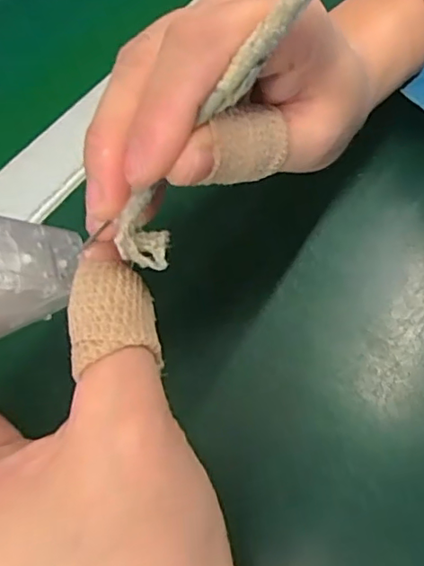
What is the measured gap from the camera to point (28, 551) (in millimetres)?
134

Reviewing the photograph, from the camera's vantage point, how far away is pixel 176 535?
5.46 inches

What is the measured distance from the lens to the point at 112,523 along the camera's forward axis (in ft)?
0.443

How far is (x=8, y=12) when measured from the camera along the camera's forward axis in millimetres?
405

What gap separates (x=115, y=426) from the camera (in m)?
0.141

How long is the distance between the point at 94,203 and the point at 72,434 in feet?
0.186

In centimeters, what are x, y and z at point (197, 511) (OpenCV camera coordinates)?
(-0.2, 5.3, 14.3)

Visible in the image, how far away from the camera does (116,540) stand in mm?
134

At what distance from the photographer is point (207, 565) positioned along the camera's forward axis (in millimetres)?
141

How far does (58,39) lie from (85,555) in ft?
1.363

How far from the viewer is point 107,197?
147 millimetres

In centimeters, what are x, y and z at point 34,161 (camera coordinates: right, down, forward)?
(-9.4, -6.9, 29.9)

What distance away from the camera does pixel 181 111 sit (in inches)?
5.11

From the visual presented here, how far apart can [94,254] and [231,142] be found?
0.052m

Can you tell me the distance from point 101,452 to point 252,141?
8.8cm

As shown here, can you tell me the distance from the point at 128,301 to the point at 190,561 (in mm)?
63

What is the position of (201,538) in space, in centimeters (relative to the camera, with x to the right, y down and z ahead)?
(-0.1, 5.8, 14.2)
